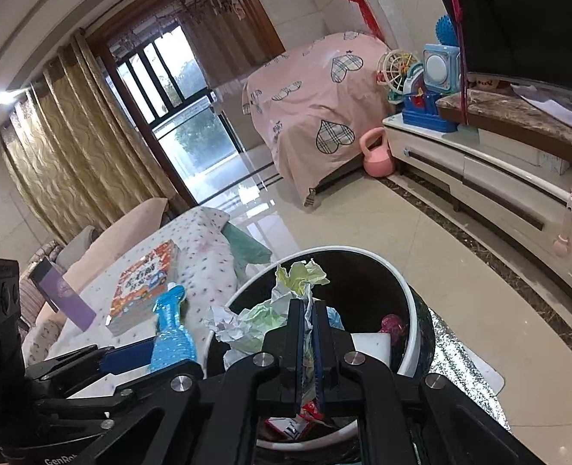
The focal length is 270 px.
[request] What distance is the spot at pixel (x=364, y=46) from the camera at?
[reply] 1.12 m
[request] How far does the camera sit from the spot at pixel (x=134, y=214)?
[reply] 1.82 m
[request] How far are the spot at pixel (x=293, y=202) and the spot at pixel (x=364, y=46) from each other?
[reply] 1.01 m
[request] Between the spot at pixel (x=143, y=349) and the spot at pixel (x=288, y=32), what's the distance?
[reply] 2.36 m
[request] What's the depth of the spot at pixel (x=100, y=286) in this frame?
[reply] 0.63 m
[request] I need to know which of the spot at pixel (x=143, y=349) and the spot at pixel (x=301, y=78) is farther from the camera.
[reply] the spot at pixel (x=301, y=78)
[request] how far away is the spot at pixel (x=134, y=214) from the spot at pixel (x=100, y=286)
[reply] 1.38 m
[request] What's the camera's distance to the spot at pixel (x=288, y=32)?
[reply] 1.75 m
